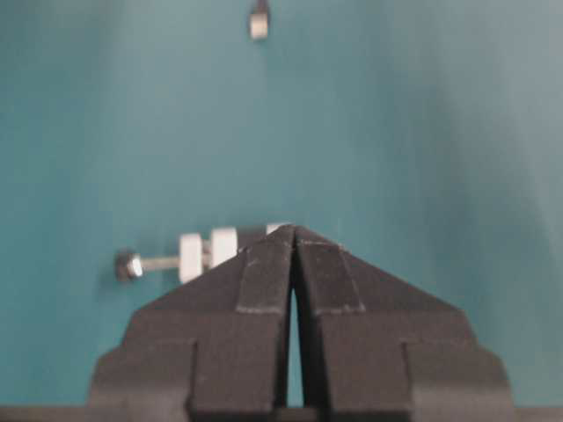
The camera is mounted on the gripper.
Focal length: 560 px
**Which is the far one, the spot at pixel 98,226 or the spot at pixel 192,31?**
Of the spot at pixel 98,226 and the spot at pixel 192,31, the camera is farther from the spot at pixel 192,31.

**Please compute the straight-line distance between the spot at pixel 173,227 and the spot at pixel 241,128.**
Measured point to point, the spot at pixel 173,227 and the spot at pixel 241,128 are 8.2 cm apart.

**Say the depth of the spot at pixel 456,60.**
The depth of the spot at pixel 456,60 is 38.4 cm.

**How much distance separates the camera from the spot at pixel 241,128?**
The spot at pixel 241,128 is at a depth of 37.2 cm.

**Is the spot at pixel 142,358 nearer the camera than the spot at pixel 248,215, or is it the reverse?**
Looking at the spot at pixel 142,358 and the spot at pixel 248,215, the camera sits closer to the spot at pixel 142,358.

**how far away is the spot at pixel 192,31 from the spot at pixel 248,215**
In the real scene, the spot at pixel 248,215 and the spot at pixel 192,31 are separated by 16.5 cm, point to point.

